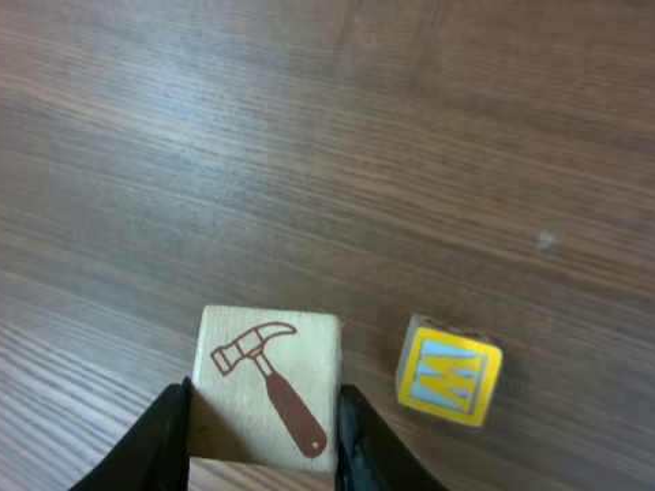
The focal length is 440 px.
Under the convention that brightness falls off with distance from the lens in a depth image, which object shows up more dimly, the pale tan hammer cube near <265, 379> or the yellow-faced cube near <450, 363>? the yellow-faced cube
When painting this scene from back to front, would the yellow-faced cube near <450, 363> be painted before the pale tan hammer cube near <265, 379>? yes
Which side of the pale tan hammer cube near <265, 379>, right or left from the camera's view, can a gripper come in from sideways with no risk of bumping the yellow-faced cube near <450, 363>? left
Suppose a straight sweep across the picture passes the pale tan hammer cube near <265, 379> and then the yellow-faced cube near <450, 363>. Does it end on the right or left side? right
